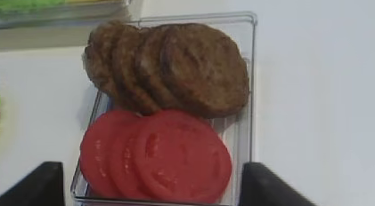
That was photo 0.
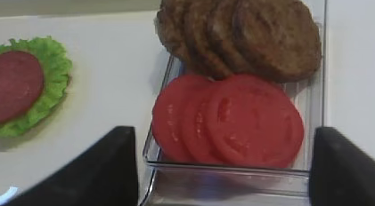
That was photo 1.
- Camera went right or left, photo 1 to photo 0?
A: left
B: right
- B: right
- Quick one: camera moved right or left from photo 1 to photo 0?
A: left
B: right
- B: right
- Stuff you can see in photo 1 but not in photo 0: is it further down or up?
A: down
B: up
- A: down
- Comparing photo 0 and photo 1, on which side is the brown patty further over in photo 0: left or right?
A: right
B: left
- B: left
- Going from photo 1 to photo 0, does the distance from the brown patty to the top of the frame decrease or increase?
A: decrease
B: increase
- B: increase
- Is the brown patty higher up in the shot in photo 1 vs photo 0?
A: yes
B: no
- A: yes
